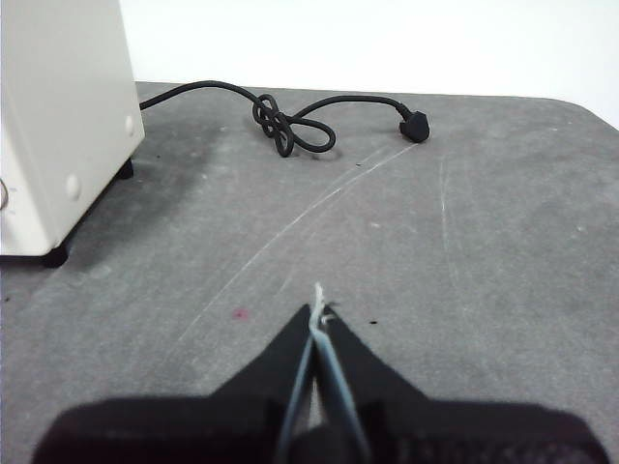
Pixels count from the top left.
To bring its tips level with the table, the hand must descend 11.0 centimeters.
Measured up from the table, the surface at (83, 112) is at 9.6 centimeters.
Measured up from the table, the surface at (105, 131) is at 6.9 centimeters.
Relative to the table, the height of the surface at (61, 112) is 10.5 centimeters.
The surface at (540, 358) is 0.0 centimeters above the table.
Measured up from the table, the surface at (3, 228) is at 5.1 centimeters.
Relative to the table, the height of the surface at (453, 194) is 0.0 centimeters.
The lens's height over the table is 20.5 centimeters.
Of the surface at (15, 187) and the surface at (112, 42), the surface at (15, 187) is lower.
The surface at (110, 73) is 10.7 centimeters above the table.
